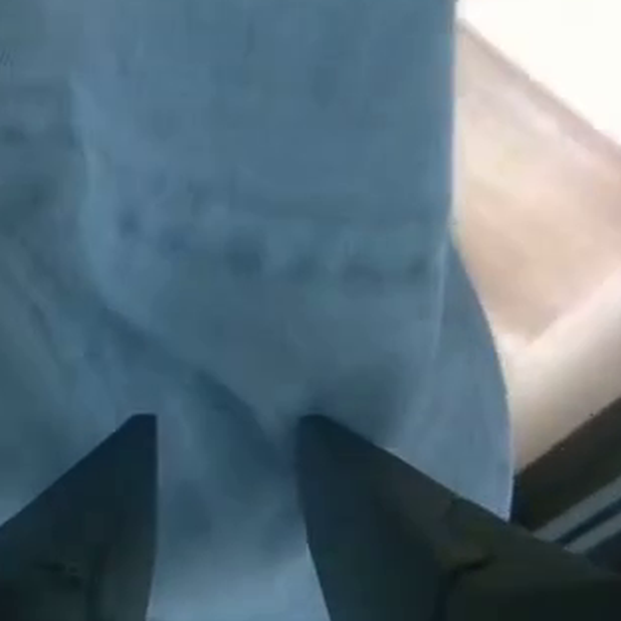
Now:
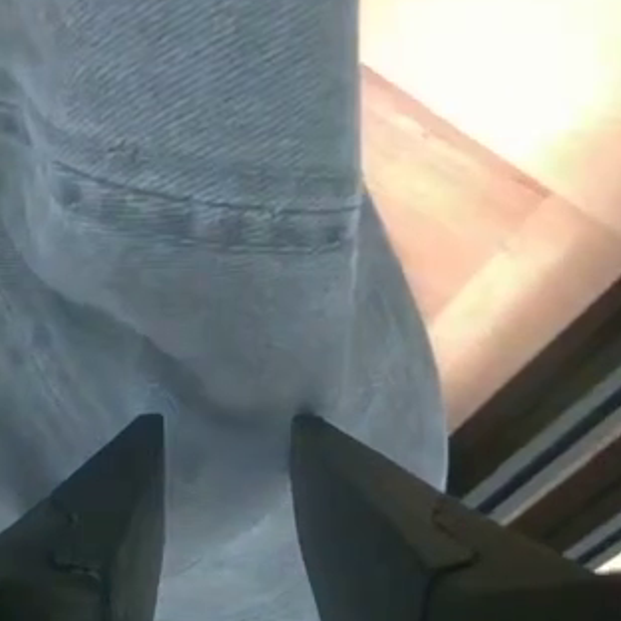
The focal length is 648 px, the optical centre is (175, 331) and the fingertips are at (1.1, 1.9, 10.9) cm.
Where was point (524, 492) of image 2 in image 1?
[610, 526]
